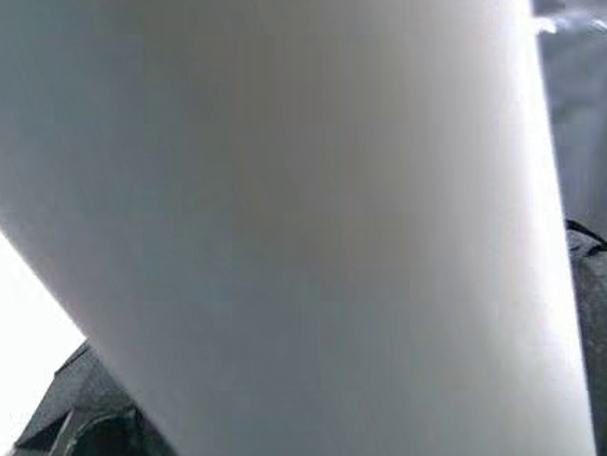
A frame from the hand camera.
The leg seen at <295, 177> lies at roughly 43 millimeters from the camera.
The spot at pixel <595, 320> is at a depth of 68 millimeters.
The spot at pixel <171, 11> sits 37 millimeters from the camera.
